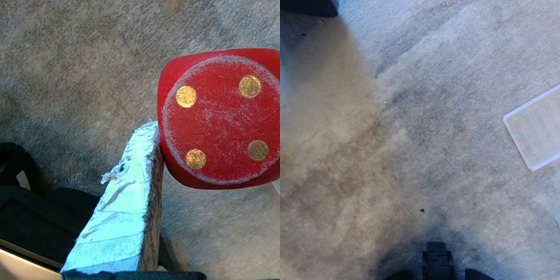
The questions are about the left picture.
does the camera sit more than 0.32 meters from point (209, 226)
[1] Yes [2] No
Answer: 1
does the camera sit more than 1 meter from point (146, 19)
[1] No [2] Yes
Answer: 1
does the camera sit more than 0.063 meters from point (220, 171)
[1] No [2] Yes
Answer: 2
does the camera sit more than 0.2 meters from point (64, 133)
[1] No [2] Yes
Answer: 2
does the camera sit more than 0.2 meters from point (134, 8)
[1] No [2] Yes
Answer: 2
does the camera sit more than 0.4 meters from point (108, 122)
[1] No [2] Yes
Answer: 2
